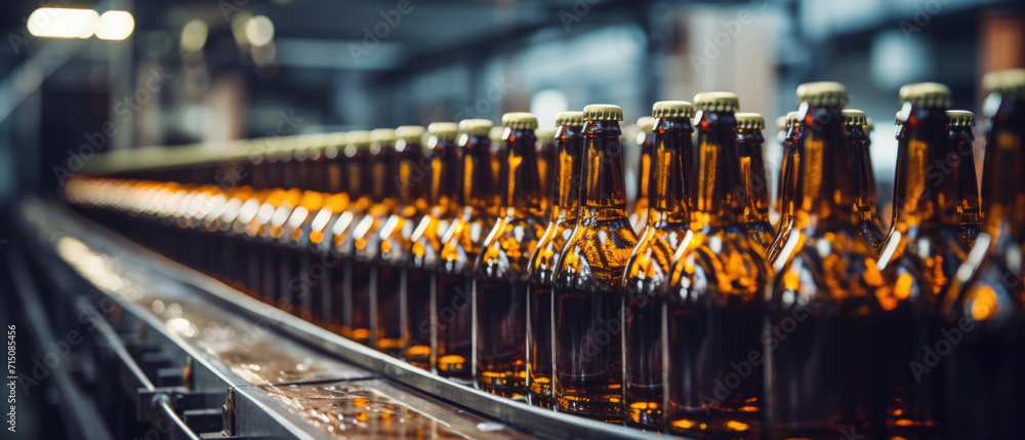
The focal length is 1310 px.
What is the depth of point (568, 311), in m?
0.971
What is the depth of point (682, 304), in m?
0.876
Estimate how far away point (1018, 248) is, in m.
0.753
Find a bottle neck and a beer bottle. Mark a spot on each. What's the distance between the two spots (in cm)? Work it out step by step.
Bottle neck: at (823, 170), depth ≈ 84.0 cm
Beer bottle: at (655, 264), depth ≈ 92.5 cm
Gap in the image plane ≈ 11.7 cm
Depth gap = 92.5 - 84.0 = 8.5 cm
Total distance = √(gap in the image plane² + depth gap²) = √(11.7² + 8.5²) = 14.5 cm
